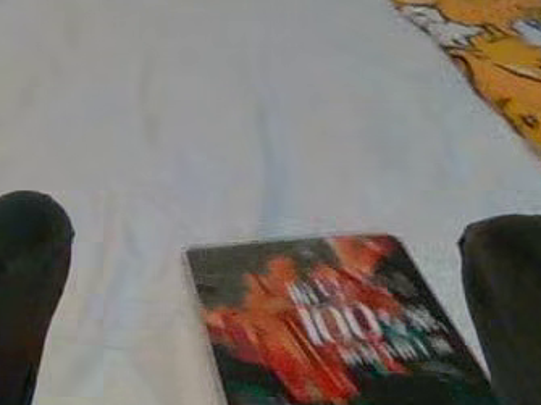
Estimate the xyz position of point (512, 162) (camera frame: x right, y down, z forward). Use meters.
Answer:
(0.220, -0.037, 0.624)

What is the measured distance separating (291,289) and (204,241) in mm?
71

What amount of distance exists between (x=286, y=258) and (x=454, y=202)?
0.618 ft

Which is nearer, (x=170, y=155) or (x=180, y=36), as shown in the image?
(x=170, y=155)

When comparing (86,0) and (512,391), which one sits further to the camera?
(86,0)

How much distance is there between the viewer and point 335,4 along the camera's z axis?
91.8cm

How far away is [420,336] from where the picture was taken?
1.282ft

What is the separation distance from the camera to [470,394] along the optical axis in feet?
1.20

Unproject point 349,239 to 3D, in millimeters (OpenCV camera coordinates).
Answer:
(51, 24, 441)

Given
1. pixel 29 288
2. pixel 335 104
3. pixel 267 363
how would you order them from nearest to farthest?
pixel 29 288 → pixel 267 363 → pixel 335 104

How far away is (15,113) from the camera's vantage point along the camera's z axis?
1.687 ft

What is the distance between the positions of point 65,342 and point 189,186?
0.17 metres

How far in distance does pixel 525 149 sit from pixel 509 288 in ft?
1.97

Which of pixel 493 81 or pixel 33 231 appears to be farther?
pixel 493 81

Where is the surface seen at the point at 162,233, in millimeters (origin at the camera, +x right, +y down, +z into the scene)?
(-71, 20, 431)

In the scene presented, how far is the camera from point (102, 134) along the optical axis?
0.52 meters

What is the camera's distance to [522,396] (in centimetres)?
9.1

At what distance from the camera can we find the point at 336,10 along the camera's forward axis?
89.3cm

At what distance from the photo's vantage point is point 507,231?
0.321 feet

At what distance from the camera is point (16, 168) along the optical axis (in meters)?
0.45

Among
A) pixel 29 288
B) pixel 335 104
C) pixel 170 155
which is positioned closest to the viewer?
pixel 29 288

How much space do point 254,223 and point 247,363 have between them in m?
0.13
